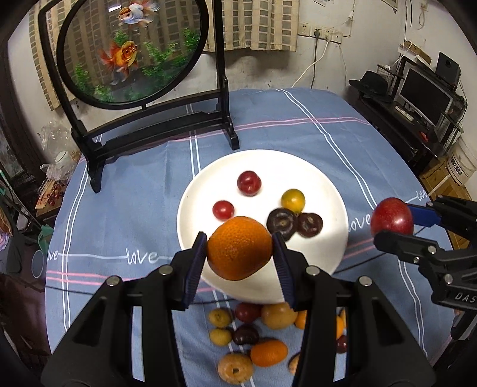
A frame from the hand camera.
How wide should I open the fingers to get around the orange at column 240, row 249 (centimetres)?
Approximately 4.4cm.
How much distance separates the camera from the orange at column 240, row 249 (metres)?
Approximately 0.103m.
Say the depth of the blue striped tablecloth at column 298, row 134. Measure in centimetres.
Approximately 39.8cm.
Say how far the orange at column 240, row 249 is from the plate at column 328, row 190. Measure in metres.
Approximately 0.237m.
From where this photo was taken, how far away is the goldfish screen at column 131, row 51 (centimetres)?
Approximately 21.6cm.
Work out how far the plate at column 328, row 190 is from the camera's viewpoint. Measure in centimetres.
Approximately 28.3cm.
